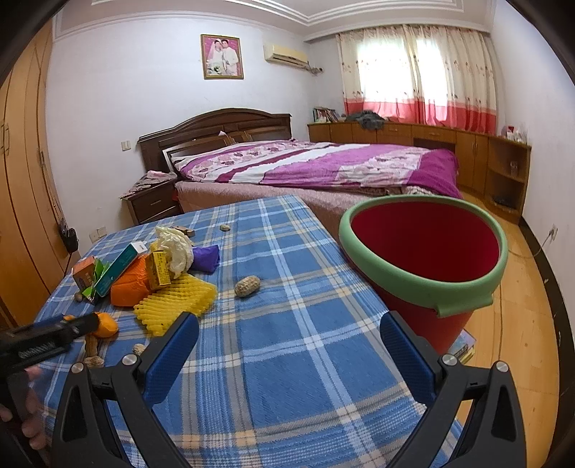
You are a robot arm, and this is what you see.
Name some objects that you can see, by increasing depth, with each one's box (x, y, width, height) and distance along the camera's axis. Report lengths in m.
- bed: [35, 195, 390, 273], 0.149 m
- yellow foam net: [134, 274, 83, 62], 0.190 m
- teal box: [94, 241, 53, 56], 0.214 m
- small yellow box: [146, 251, 25, 40], 0.215 m
- orange plastic packet: [110, 255, 42, 52], 0.215 m
- crumpled white plastic bag: [154, 227, 40, 51], 0.236 m
- purple packet: [190, 245, 30, 29], 0.269 m
- red trash bin: [339, 195, 169, 159], 0.362 m
- bed: [138, 109, 323, 130], 1.819 m

